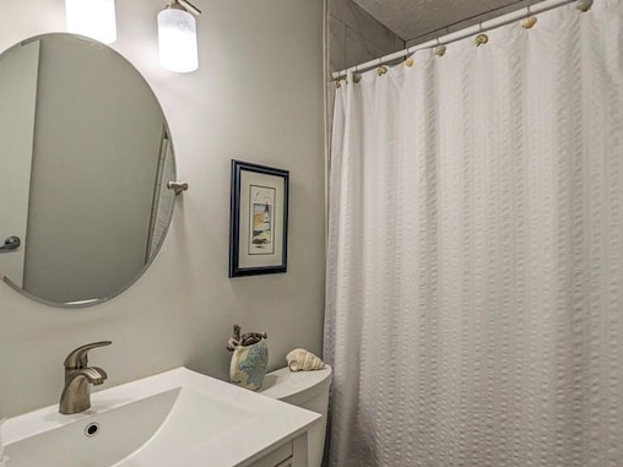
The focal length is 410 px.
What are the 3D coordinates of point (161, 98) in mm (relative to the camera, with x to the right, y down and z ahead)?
(-440, -396, 1235)

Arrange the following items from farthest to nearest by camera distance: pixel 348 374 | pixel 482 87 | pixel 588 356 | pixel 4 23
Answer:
pixel 348 374
pixel 482 87
pixel 588 356
pixel 4 23

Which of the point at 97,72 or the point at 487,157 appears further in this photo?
the point at 487,157

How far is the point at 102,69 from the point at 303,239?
93 centimetres

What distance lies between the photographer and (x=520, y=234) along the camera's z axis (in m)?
1.31

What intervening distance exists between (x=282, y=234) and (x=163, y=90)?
65 centimetres

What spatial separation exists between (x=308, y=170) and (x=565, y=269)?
3.38 feet

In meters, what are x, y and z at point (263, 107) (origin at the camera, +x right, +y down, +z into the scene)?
(-0.18, -0.47, 1.56)

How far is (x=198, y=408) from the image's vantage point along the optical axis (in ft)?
3.45

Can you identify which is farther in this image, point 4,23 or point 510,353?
point 510,353

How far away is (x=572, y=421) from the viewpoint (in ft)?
3.91

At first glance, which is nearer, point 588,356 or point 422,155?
point 588,356

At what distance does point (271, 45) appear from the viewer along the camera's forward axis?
5.26 feet

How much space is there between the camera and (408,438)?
1526 mm

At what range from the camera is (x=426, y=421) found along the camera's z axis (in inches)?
58.5

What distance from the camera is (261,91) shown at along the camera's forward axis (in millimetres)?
1558

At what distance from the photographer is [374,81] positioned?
1.71m

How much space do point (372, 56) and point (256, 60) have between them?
85 centimetres

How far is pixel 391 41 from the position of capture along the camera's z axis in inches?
91.2

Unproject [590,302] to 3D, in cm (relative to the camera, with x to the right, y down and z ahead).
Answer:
(83, 21, 118)

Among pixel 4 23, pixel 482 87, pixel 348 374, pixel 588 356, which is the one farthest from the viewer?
pixel 348 374

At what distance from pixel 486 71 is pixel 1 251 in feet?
4.90

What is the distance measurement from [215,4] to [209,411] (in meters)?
1.27
